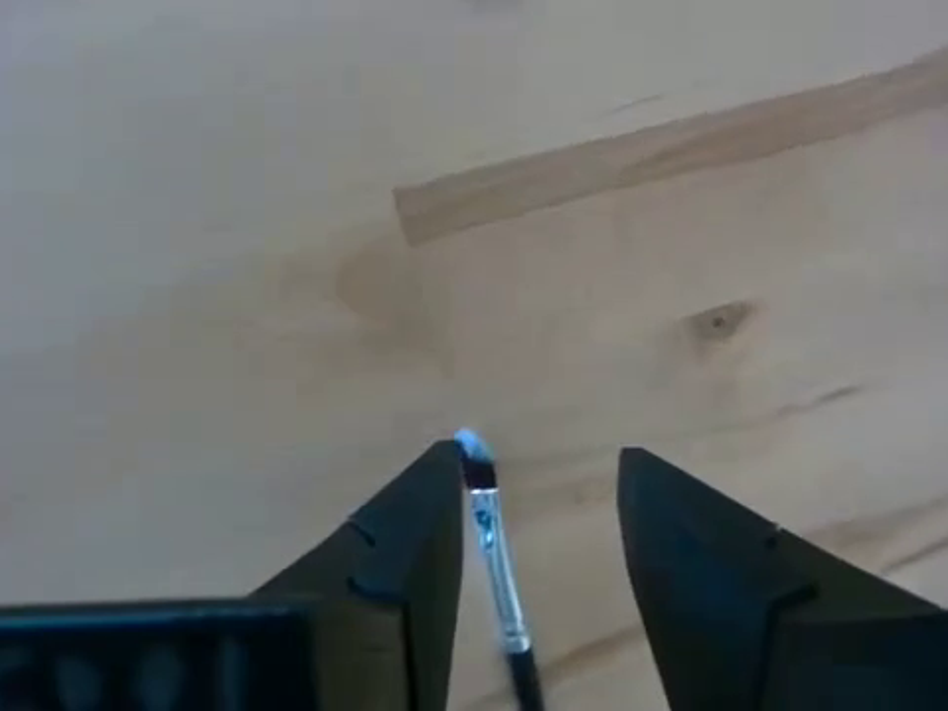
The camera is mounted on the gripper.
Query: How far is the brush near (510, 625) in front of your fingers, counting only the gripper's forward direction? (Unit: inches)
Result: 0.8 inches more.
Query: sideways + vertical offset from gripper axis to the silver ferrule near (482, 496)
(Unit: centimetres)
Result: To center the silver ferrule near (482, 496) on the tool axis, the gripper moves 1.2 centimetres to the left and 2.1 centimetres down.
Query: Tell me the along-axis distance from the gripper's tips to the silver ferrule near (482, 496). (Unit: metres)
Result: About 0.026 metres.
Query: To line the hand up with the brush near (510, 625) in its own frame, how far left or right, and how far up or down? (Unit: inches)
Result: The sideways and vertical offset from the gripper's axis to the brush near (510, 625) is 0.2 inches to the left and 2.1 inches down.
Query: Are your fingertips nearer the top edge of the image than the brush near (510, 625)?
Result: Yes.
